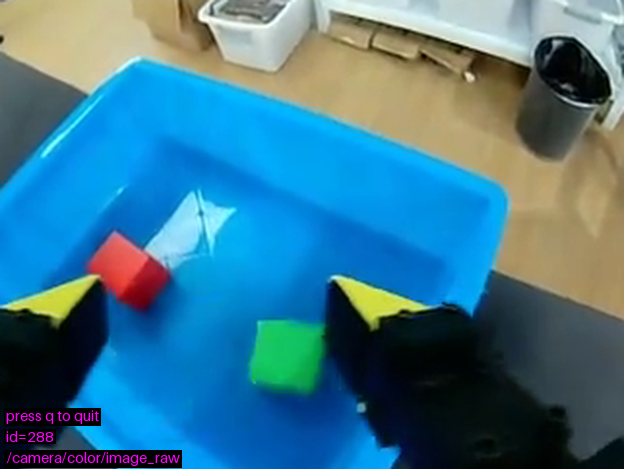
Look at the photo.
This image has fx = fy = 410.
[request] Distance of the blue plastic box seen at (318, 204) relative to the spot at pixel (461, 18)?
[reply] about 114.4 cm
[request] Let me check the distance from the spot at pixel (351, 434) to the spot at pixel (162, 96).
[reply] about 21.9 cm
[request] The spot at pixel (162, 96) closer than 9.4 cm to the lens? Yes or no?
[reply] no
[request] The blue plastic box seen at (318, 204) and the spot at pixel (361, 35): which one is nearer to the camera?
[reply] the blue plastic box seen at (318, 204)
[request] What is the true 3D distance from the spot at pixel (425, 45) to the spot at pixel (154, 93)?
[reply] about 122.2 cm
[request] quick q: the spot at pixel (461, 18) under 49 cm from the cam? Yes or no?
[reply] no
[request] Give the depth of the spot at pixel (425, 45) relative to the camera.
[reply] about 122.2 cm
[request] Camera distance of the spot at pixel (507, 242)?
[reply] about 98.9 cm
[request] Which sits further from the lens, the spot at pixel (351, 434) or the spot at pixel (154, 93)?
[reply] the spot at pixel (154, 93)
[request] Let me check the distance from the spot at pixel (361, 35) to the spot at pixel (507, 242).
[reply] about 84.3 cm
